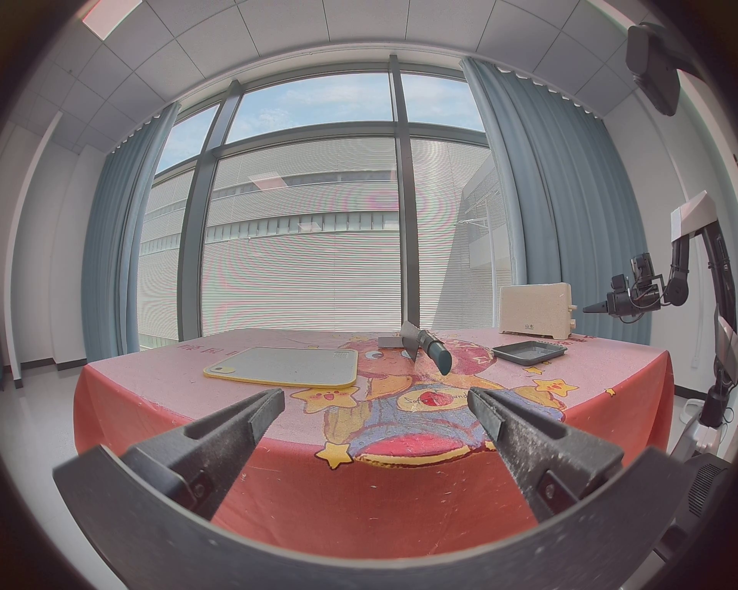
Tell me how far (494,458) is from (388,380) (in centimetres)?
14.5

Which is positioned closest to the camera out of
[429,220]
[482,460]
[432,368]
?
[482,460]

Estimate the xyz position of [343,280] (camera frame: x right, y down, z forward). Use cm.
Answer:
(-13.8, -7.2, 110.5)

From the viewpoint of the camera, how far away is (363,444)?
11.6 cm

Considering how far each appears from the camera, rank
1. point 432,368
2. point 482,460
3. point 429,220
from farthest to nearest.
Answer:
point 429,220 → point 432,368 → point 482,460

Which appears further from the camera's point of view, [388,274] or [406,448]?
[388,274]

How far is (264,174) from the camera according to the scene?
1.177 metres

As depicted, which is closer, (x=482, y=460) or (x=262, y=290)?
(x=482, y=460)

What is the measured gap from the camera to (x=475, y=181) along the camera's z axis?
108.6cm

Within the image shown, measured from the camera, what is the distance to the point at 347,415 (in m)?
0.152

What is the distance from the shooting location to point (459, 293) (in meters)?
1.095

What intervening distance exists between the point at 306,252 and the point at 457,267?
2.874 ft

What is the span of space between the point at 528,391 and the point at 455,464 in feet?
0.411

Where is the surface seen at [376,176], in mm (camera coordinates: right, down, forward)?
(52, -720, 1123)

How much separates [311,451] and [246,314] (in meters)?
1.267

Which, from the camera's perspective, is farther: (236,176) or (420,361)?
(236,176)

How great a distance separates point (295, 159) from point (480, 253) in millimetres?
1338

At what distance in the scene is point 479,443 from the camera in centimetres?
10.4

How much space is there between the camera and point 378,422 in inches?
5.58

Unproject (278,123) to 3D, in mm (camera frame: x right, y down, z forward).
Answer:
(-696, -1312, 1179)

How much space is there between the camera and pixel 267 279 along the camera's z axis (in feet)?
3.737

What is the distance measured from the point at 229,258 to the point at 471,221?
5.101 ft

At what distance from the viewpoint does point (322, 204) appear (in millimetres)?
1120
